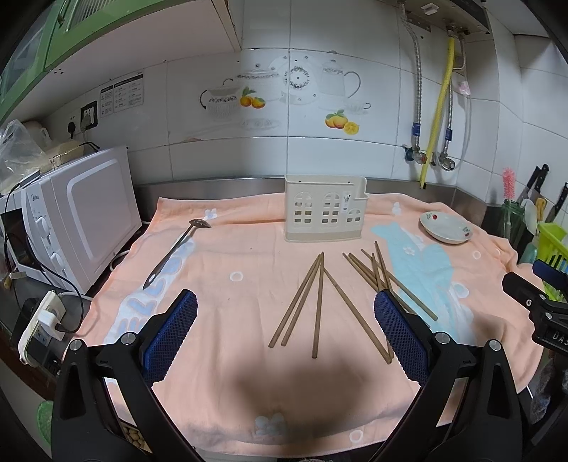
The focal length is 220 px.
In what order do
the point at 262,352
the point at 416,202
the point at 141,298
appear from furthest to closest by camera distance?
the point at 416,202 → the point at 141,298 → the point at 262,352

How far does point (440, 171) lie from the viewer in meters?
0.618

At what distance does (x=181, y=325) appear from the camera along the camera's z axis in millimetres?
87

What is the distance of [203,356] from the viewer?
0.241 metres

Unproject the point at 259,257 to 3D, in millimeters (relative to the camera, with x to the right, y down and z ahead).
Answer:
(-55, 56, 446)

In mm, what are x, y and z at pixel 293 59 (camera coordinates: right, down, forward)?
(19, -437, 439)

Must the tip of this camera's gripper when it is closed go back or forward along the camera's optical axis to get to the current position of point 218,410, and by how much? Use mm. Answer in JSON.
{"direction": "forward", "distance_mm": 46}

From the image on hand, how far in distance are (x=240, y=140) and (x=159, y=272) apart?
0.378m

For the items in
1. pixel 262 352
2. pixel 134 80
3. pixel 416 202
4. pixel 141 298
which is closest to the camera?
pixel 262 352

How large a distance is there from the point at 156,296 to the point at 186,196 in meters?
0.320

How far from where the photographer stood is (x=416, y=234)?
552 mm

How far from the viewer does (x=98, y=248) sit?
0.343 m

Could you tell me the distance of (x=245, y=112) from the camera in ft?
1.639

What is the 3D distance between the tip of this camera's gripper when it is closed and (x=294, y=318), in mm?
206

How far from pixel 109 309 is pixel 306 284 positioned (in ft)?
1.222

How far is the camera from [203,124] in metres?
0.501

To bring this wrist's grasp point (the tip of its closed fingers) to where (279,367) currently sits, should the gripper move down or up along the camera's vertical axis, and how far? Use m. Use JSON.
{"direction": "down", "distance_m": 0.140}

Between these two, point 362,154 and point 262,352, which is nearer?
point 262,352

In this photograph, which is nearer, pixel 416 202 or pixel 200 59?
pixel 200 59

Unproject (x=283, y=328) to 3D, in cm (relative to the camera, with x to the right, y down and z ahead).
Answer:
(-0.4, 14.3, 29.6)

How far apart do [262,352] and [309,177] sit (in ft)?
1.238

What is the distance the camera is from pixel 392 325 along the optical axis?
0.085 metres

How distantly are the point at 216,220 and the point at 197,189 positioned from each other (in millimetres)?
104

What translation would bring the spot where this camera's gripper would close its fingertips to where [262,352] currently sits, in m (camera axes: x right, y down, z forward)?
(-0.031, 0.128, 0.127)

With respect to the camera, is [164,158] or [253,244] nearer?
[253,244]

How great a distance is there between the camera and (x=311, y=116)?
52.1cm

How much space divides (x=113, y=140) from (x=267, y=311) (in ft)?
2.142
